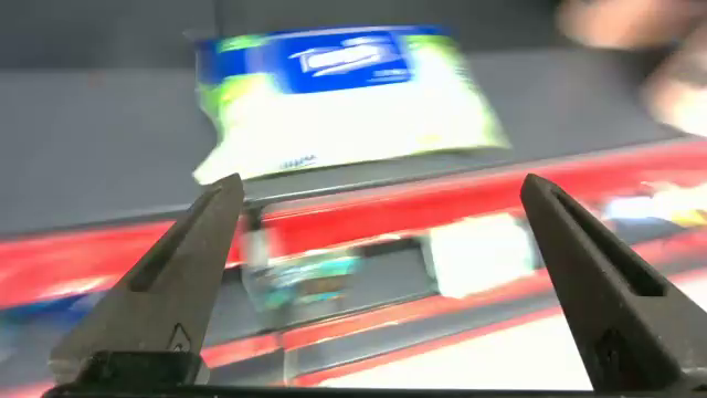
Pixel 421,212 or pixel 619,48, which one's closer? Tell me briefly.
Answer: Pixel 421,212 is closer.
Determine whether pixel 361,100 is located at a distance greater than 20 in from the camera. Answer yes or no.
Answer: no
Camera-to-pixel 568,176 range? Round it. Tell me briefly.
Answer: 12 in, roughly.
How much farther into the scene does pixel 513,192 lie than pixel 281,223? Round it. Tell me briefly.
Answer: Approximately 2 in.
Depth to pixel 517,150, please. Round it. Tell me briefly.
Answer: Depth: 12 in.
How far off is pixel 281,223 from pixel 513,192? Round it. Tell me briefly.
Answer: Somewhere around 8 in.
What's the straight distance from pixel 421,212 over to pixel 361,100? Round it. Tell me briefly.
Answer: Approximately 4 in.
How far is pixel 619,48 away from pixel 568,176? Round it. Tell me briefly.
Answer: ~8 in
